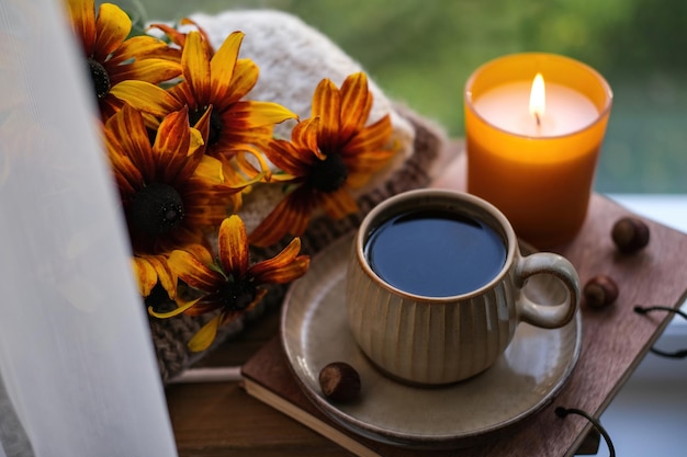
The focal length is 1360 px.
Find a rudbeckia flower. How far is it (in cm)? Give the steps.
Position in the image: (164, 189)
Endpoints: (135, 110), (175, 294)
Size in pixels = √((175 − 135)² + (294 − 110)²) = 188 px
Real size ≈ 9.3 cm
Depth = focal length × real size / size in pixels = 1360 × 9.3 / 188 = 67.3 cm
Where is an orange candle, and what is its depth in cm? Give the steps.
Position in the image: (536, 140)
Endpoints: (531, 53), (542, 246)
Size in pixels = √((542 − 531)² + (246 − 53)²) = 193 px
Real size ≈ 11.1 cm
Depth = focal length × real size / size in pixels = 1360 × 11.1 / 193 = 78.2 cm
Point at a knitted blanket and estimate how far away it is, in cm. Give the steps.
Position in the image: (295, 89)
Endpoints: (170, 378), (338, 49)
Size in pixels = √((338 − 170)² + (378 − 49)²) = 369 px
Real size ≈ 21.6 cm
Depth = focal length × real size / size in pixels = 1360 × 21.6 / 369 = 79.6 cm
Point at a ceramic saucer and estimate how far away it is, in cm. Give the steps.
Position in the image: (417, 403)
Endpoints: (281, 338), (551, 397)
Size in pixels = √((551 − 281)² + (397 − 338)²) = 276 px
Real size ≈ 14.5 cm
Depth = focal length × real size / size in pixels = 1360 × 14.5 / 276 = 71.4 cm
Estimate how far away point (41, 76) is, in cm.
53.4
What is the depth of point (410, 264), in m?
0.69
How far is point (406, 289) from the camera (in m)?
0.68
